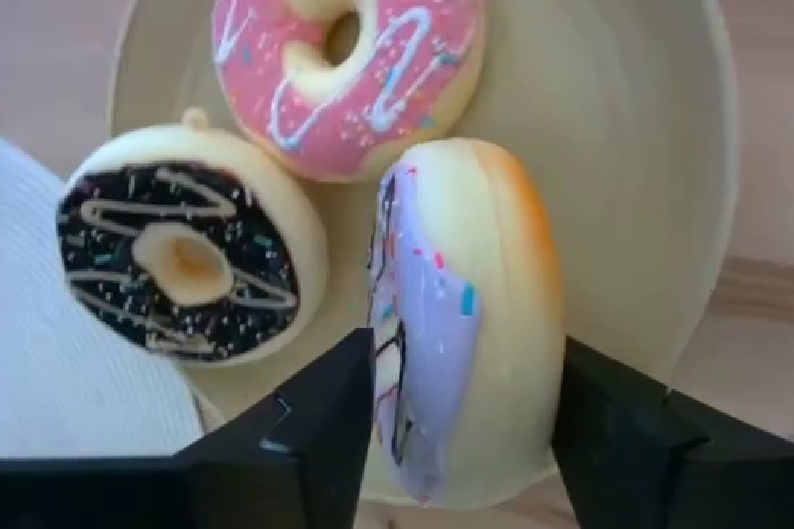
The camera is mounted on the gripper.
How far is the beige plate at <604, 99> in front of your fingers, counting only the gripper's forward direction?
3.6 centimetres.
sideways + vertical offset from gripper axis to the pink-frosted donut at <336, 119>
3.1 centimetres to the left, 4.8 centimetres up.
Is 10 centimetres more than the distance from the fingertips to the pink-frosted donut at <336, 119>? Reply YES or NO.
YES.
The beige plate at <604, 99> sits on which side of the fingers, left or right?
Right.
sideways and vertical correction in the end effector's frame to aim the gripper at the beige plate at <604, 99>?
3.7 centimetres to the right, 5.3 centimetres up.
